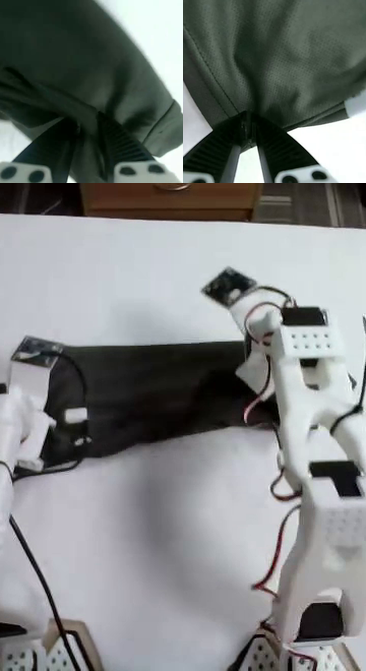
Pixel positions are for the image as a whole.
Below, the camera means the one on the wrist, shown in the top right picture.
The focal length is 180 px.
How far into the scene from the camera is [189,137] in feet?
0.453

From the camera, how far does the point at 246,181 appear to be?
0.161 meters

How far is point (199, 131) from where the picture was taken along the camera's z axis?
13.8cm

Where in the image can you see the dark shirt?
[293,53]

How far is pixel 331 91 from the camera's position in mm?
127

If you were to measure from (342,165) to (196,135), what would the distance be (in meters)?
0.134

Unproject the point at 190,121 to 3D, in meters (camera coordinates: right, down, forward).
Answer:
(-0.063, 0.023, 0.134)

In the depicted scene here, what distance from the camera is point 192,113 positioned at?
133 millimetres

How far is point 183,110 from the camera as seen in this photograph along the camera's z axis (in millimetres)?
131

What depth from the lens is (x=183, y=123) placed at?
5.27 inches

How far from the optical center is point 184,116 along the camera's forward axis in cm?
13.2

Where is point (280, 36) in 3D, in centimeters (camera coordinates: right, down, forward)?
(0.3, -3.2, 10.7)

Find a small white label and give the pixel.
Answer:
(363, 102)
